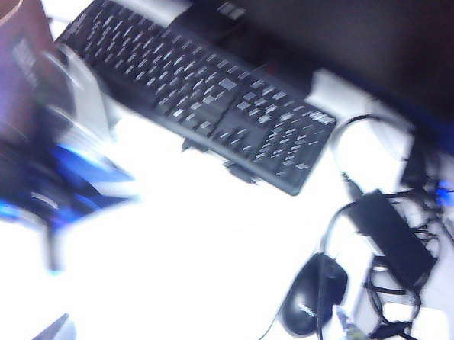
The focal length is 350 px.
Q1. To get closer to the black mouse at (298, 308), which way should the gripper slide sideways in the camera's view, left or right? Return JSON.
A1. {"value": "right"}

Q2. If a spotlight crossed the photo starting at the right edge, would it light the black mouse before or after lighting the centre? Return JSON.
A2. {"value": "before"}

